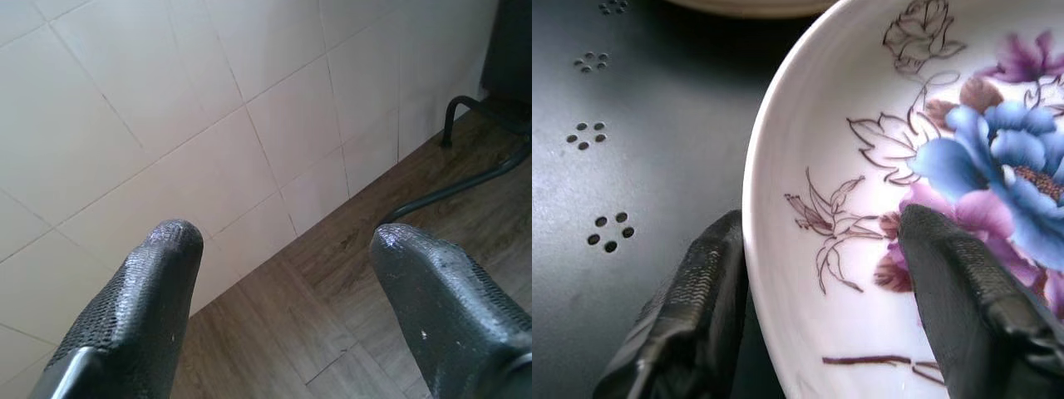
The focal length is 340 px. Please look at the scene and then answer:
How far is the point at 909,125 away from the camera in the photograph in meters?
0.130

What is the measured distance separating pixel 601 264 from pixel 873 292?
3.64 inches

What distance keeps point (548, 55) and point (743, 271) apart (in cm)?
18.4

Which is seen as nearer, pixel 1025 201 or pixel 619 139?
pixel 1025 201

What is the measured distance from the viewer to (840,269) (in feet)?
0.358

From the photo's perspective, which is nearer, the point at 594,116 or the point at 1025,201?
the point at 1025,201

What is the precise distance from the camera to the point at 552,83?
0.170m

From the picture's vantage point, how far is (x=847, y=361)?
0.094m

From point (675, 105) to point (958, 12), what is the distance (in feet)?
0.411

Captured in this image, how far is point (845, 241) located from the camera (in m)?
0.113

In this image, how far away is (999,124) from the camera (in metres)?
0.130

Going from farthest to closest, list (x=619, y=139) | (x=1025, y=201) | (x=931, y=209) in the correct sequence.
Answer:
(x=619, y=139), (x=1025, y=201), (x=931, y=209)

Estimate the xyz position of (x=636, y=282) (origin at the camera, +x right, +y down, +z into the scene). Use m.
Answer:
(-0.054, 0.029, 0.111)

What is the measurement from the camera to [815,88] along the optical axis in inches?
4.38

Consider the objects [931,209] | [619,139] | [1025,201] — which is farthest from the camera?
[619,139]

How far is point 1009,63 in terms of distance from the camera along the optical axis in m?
0.131

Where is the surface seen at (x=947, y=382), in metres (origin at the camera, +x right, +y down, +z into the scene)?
(0.032, 0.041, 0.072)

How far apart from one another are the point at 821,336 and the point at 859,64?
9.2 cm

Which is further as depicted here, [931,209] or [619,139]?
[619,139]

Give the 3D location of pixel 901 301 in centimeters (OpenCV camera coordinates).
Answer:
(3.2, 3.4, 10.6)

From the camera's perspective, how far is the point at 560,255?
0.381 ft

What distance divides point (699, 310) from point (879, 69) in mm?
106

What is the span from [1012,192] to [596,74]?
0.198 m
